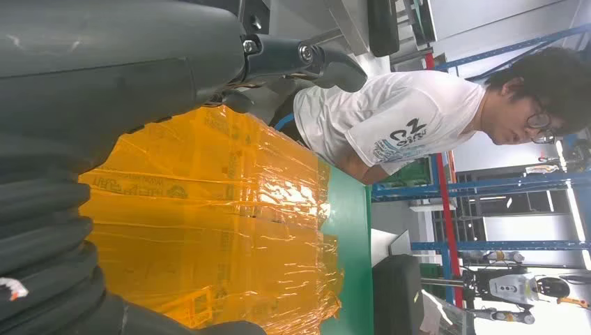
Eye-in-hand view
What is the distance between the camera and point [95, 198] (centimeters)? 24.0
